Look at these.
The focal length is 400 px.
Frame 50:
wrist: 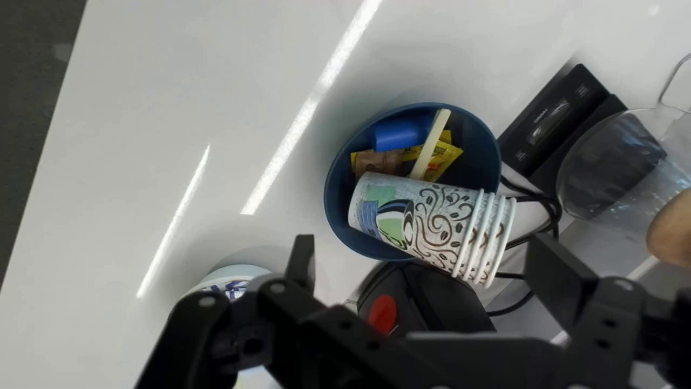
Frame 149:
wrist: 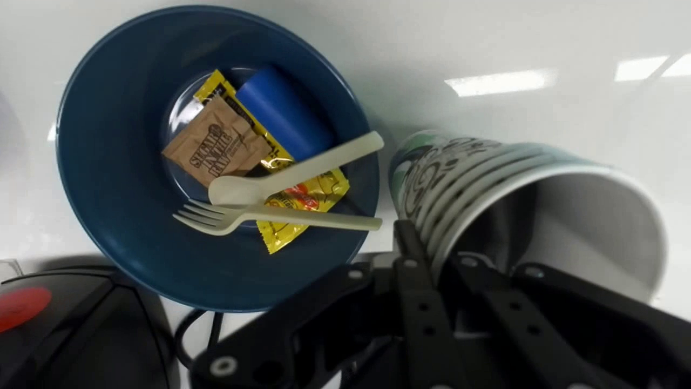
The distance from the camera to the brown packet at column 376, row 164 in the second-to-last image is 16 in.
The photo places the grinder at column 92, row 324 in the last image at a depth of 10 in.
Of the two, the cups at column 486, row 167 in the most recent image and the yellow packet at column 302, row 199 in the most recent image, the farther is the yellow packet.
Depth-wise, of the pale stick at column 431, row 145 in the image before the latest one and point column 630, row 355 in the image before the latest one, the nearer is point column 630, row 355 in the image before the latest one.
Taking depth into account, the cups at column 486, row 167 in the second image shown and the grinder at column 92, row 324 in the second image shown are 10 in apart.
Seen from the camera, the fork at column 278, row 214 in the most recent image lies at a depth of 10 in.
